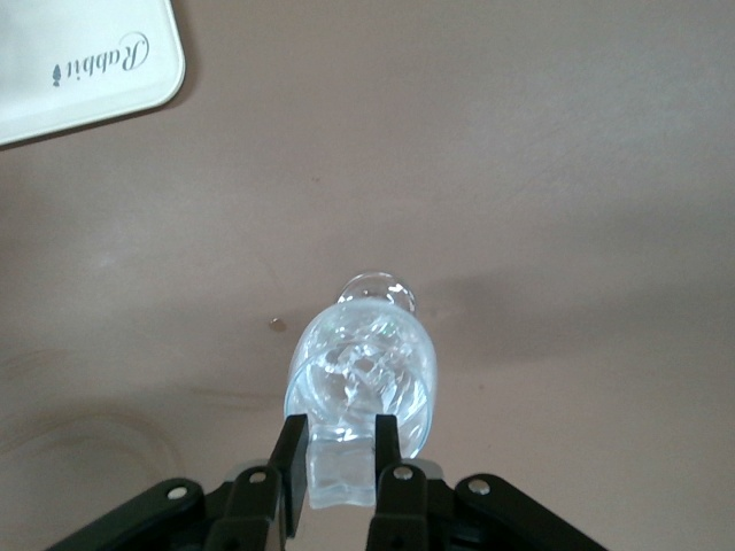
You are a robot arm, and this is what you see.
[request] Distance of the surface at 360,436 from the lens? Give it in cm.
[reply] Roughly 17.4 centimeters.
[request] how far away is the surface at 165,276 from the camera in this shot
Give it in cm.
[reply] It's about 39.2 centimeters away.
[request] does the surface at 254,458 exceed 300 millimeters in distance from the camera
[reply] yes
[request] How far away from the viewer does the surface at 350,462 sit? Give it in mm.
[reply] Looks like 163 millimeters.
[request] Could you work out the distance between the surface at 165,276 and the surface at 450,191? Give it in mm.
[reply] Roughly 258 millimeters.
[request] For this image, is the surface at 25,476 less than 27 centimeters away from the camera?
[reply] no
